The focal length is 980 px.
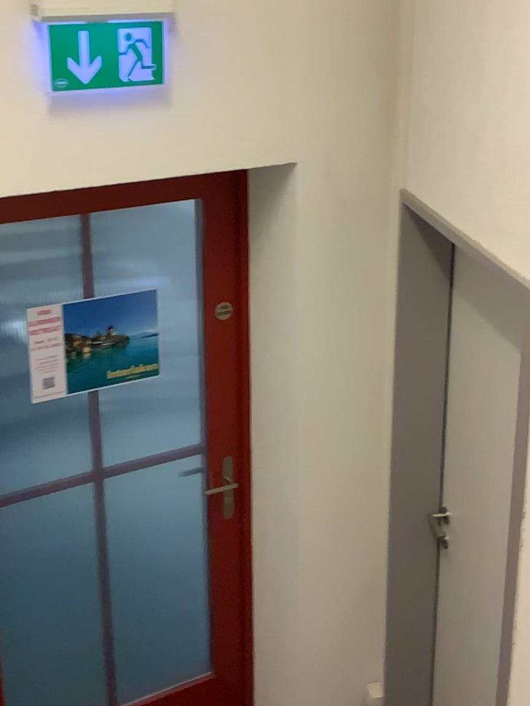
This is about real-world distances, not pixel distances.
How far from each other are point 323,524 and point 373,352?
1.86 feet

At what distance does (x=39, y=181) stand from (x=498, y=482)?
4.92ft

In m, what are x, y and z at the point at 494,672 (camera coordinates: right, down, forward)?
(0.52, 0.72, 2.31)

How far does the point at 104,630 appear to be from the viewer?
3.33m

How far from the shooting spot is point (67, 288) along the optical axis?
2.92 metres

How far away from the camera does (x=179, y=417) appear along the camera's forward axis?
10.6 ft

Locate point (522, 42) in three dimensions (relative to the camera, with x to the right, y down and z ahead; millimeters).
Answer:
(499, -602, 1883)

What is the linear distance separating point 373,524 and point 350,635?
39 centimetres

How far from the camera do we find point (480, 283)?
102 inches

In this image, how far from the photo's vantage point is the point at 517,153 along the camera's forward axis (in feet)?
6.41

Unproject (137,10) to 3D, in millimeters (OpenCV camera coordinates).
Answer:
(-309, -832, 2316)

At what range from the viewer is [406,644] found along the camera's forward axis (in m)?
3.31

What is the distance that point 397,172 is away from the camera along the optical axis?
282cm

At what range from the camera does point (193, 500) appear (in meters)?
3.34

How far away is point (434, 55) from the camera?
2.44m

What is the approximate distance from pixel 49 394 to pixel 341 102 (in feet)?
3.94

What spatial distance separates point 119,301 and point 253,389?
1.65 feet
